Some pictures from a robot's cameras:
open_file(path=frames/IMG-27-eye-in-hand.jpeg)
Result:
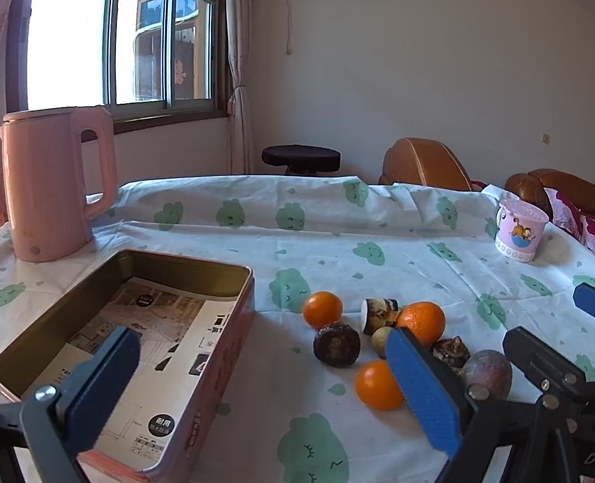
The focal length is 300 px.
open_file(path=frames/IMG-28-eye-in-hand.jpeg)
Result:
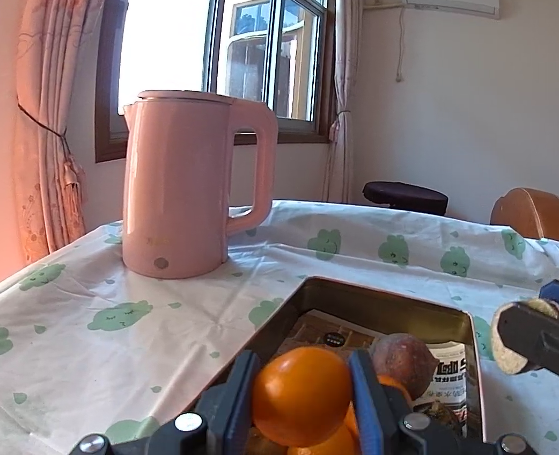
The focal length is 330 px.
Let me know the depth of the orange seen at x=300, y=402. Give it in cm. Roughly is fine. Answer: 9 cm
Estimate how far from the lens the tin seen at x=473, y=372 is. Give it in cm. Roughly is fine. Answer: 17 cm
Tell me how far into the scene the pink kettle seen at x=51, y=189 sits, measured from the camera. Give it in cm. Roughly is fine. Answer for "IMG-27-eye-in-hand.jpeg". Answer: 29 cm
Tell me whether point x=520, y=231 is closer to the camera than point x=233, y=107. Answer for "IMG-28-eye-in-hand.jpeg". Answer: no
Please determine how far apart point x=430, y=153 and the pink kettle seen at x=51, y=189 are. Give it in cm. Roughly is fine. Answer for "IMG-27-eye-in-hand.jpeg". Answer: 154 cm
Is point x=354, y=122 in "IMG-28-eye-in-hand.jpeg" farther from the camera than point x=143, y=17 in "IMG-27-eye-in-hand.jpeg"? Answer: yes
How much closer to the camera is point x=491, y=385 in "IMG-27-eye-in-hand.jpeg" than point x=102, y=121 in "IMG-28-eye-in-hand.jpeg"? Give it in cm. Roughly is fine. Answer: 77 cm
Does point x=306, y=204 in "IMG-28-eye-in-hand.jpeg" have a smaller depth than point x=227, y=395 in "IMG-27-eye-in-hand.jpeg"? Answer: no
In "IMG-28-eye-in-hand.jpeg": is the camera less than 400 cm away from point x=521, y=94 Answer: yes
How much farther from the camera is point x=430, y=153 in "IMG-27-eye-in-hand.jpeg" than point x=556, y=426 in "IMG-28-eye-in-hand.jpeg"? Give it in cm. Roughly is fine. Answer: 124 cm
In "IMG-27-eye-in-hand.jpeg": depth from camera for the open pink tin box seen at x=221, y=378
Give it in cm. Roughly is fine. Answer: 18 cm
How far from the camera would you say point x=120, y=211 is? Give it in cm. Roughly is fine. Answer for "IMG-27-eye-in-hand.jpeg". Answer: 42 cm
